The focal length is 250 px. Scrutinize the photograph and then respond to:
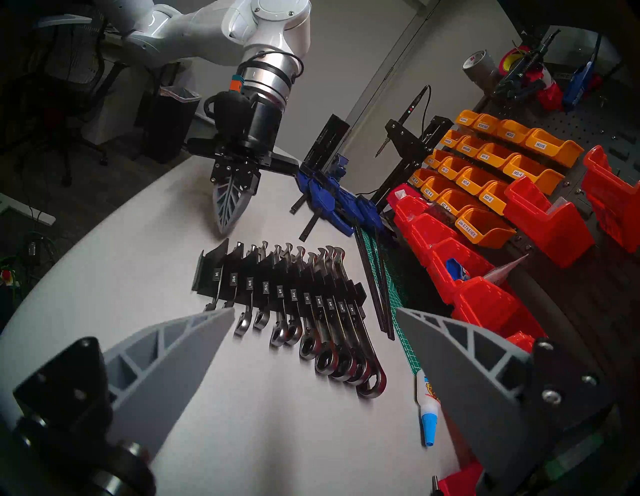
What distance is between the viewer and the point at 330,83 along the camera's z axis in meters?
2.020

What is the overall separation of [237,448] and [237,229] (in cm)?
27.4

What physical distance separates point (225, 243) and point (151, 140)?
2179mm

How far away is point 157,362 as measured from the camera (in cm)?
6.3

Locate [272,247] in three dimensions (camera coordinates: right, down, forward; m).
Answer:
(-0.068, 0.002, 0.376)

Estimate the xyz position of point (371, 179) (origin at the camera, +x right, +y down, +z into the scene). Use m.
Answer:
(0.483, -0.580, 2.106)

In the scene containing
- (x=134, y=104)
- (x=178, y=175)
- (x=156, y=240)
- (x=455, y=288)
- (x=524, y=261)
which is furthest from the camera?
(x=134, y=104)

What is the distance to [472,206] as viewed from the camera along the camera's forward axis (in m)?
0.524

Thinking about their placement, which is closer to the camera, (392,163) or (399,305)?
(399,305)

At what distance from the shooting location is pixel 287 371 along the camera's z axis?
0.769 feet

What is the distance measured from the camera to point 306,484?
160 mm

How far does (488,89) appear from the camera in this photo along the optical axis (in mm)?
618

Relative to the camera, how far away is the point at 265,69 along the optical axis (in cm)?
27.2

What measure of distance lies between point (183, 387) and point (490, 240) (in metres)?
0.562

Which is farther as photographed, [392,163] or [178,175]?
[392,163]

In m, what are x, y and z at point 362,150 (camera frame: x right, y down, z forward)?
(0.435, -0.892, 2.235)

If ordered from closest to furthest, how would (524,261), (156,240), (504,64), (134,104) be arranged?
(156,240) → (524,261) → (504,64) → (134,104)

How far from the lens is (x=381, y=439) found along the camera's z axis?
226mm

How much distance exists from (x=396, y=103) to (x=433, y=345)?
2.323 m

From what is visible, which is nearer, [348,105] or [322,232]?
[322,232]

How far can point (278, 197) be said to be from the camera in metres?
0.527

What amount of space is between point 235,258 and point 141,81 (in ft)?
8.154

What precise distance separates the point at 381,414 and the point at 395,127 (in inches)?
26.50
